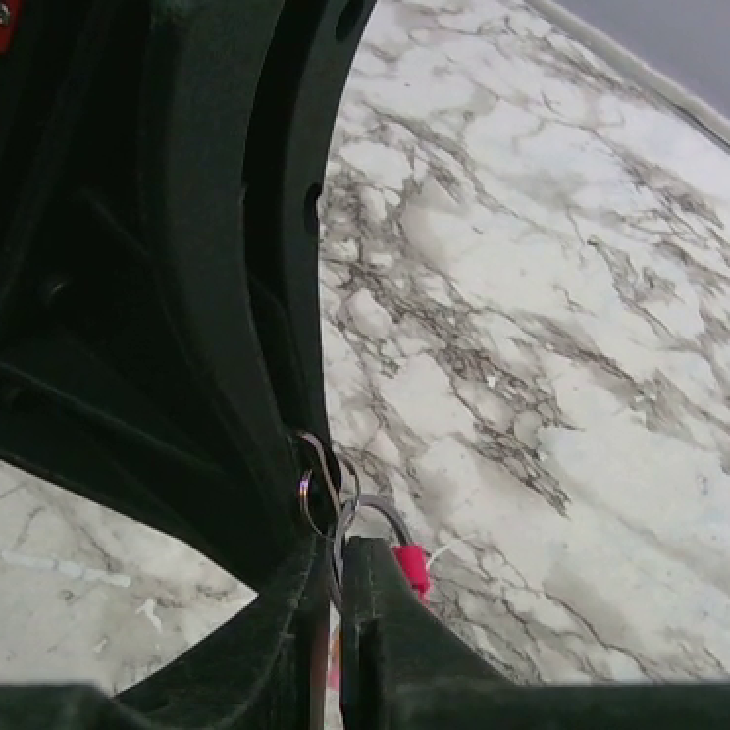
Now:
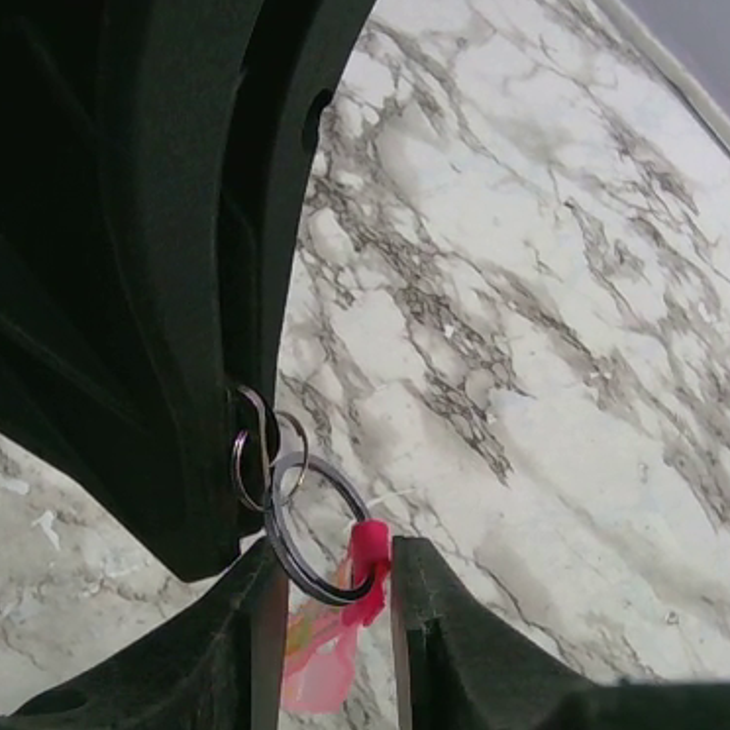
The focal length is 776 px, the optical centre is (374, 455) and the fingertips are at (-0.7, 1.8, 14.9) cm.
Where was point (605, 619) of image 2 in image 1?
[683, 632]
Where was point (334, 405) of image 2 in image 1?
[392, 466]
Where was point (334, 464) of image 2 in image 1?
[393, 507]
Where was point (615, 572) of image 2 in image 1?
[687, 585]
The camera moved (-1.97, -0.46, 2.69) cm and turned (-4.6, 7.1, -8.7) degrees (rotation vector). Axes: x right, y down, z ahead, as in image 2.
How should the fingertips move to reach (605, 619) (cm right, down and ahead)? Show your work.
In image 1: (683, 632)
Lens distortion: small
Corrected for the turn = (683, 632) rotated by (4.6, -7.1, 8.7) degrees = (549, 597)
Disparity in x = 549 - 605 = -56 px
Pixels from centre = 549 - 374 = 175 px
Depth = (focal length * move right - pixels from centre * move ahead) / disparity = (776 * (-1.97) - 175 * 2.69) / (-56) = (-1528.72 - 470.75) / (-56) = -1999.47 / (-56) = 35.7 cm
Right of the camera = (x - centre x) * depth / focal length = (605 - 374) * 35.7 / 776 = 10.6 cm
Down from the camera = (y - centre y) * depth / focal length = (619 - 455) * 35.7 / 776 = 7.5 cm
Offset = (right, down, depth) - fingertips = (10.6, 7.5, 35.7) - (-0.7, 1.8, 14.9) = (11.3, 5.7, 20.8) cm
Between the fingers? no
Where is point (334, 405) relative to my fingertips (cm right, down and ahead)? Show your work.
In image 1: (392, 466)
Lens distortion: small
Corrected for the turn = (392, 466) rotated by (4.6, -7.1, 8.7) degrees = (299, 399)
Disparity in x = 299 - 334 = -35 px
Pixels from centre = 299 - 374 = -75 px
Depth = (focal length * move right - pixels from centre * move ahead) / disparity = (776 * (-1.97) - (-75) * 2.69) / (-35) = (-1528.72 - (-201.75)) / (-35) = -1326.97 / (-35) = 37.9 cm
Right of the camera = (x - centre x) * depth / focal length = (334 - 374) * 37.9 / 776 = -2.0 cm
Down from the camera = (y - centre y) * depth / focal length = (405 - 455) * 37.9 / 776 = -2.4 cm
Offset = (right, down, depth) - fingertips = (-2.0, -2.4, 37.9) - (-0.7, 1.8, 14.9) = (-1.3, -4.2, 23.0) cm
Between the fingers? no
